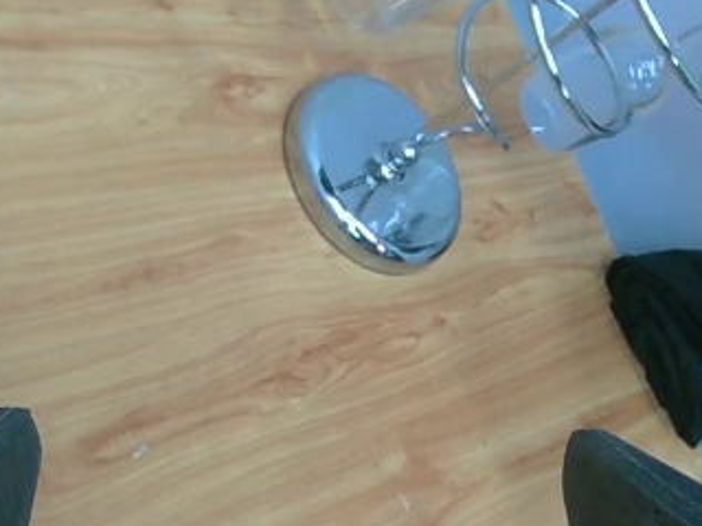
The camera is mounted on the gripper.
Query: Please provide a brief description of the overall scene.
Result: A shiny metal stand with a round base and curved wire loops stands on a light wood-grain surface, with clear glassware near its upper part. A piece of black material lies at the right side, and dark gripper fingers are visible at the lower corners.
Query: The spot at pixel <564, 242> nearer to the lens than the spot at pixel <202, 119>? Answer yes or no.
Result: no
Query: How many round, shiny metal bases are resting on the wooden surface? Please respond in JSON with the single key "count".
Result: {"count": 1}
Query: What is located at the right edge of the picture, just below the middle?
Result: A dark, folded, cloth-like item
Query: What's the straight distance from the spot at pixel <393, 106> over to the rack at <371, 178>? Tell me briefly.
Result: Looks like 74 millimeters.
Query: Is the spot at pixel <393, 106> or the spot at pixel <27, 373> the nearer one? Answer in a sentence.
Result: The closer one is the spot at pixel <27, 373>.
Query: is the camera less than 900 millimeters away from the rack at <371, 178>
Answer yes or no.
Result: yes
